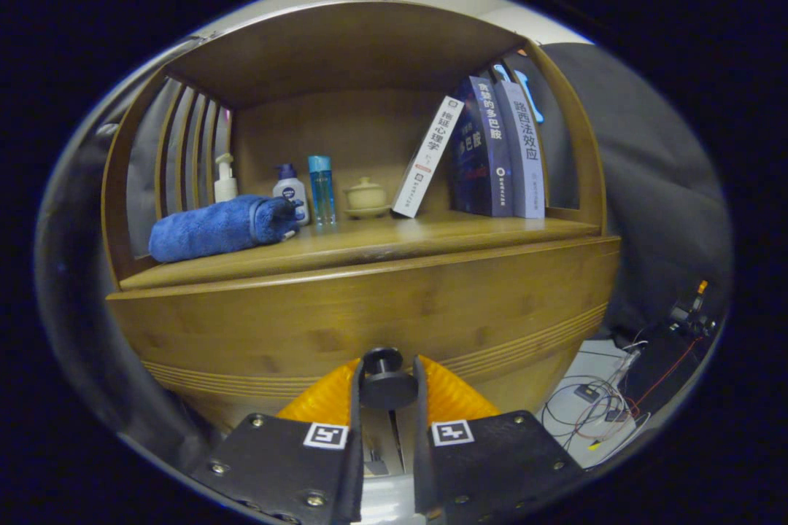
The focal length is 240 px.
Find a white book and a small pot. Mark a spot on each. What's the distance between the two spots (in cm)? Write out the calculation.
White book: pixel (408, 195), depth ≈ 32.3 cm
Small pot: pixel (366, 197), depth ≈ 37.2 cm
Difference in the image plane ≈ 6.7 cm
Depth difference = 37.2 − 32.3 = 4.9 cm
Straight-line distance = √(difference in the image plane² + depth difference²) = √(6.7² + 4.9²) = 8.3 cm
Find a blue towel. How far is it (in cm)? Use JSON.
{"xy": [249, 221], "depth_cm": 19.0}
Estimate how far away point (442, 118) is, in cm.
28.5
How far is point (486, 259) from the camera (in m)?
0.162
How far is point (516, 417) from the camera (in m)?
0.062
